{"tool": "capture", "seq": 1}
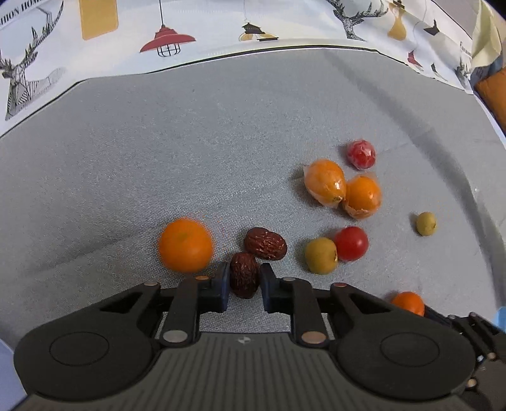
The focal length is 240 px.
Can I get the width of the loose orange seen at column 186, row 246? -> 3.6 centimetres
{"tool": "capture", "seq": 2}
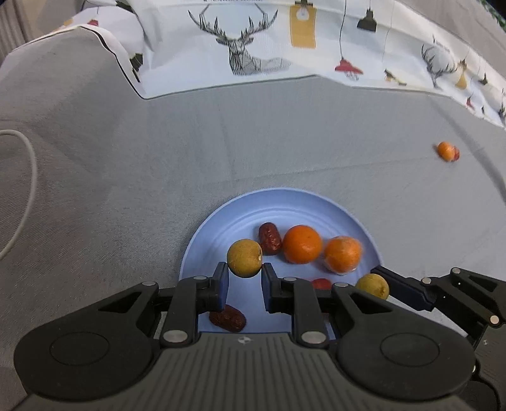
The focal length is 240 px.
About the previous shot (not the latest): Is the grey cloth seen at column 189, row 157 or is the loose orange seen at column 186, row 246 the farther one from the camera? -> the grey cloth
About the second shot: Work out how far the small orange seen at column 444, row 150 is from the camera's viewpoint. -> 32.0 centimetres
